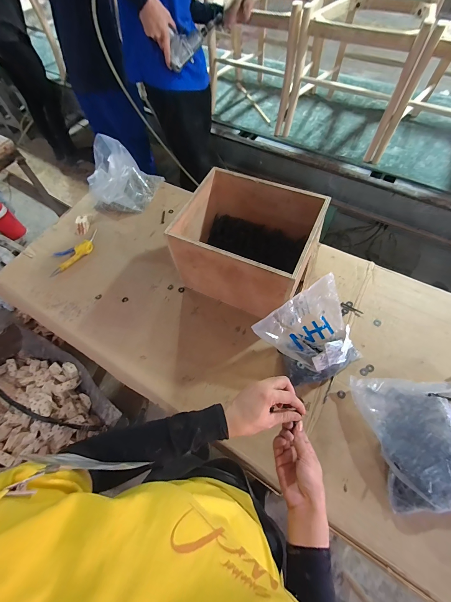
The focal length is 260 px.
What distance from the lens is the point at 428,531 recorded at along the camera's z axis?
1.606 ft

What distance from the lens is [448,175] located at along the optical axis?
118.8cm

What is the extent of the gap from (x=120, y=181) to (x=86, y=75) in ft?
2.581

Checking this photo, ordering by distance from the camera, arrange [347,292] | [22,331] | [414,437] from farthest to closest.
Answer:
[22,331]
[347,292]
[414,437]

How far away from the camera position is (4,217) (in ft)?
6.291

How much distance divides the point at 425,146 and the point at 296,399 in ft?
5.192

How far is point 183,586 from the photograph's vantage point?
0.188 m

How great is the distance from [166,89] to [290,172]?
2.238ft

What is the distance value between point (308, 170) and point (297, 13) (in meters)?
0.571

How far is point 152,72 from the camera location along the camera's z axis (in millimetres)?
956

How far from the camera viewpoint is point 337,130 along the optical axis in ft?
4.555

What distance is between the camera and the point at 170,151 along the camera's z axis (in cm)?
118.1

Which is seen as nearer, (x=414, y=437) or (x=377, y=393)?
(x=414, y=437)

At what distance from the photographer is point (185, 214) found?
25.36 inches

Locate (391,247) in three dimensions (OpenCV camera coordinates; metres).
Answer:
(1.085, -0.347, 1.695)

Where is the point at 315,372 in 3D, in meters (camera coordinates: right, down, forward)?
(0.216, 0.171, 0.623)

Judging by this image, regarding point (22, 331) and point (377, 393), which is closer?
point (377, 393)

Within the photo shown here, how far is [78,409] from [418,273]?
2224 millimetres

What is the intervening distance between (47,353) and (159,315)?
3.577 feet

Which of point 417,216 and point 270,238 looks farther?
point 417,216

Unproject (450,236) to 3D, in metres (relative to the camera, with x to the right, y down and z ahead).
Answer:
(1.078, -0.310, 1.246)

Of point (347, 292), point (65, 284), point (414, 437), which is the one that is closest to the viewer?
point (414, 437)
